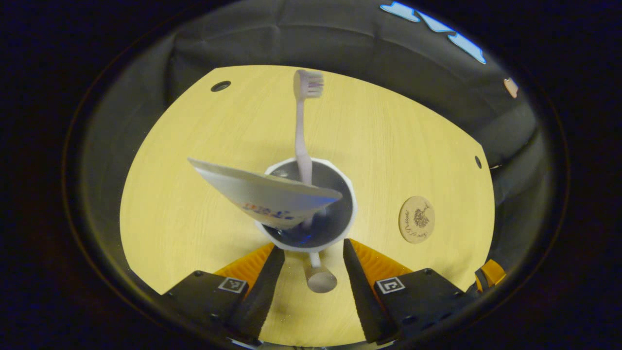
- point (348, 283) observed depth (cm): 17.9
- depth to the coaster at (416, 219) (cm): 24.0
- camera-to-table at (194, 146) distance (cm): 23.2
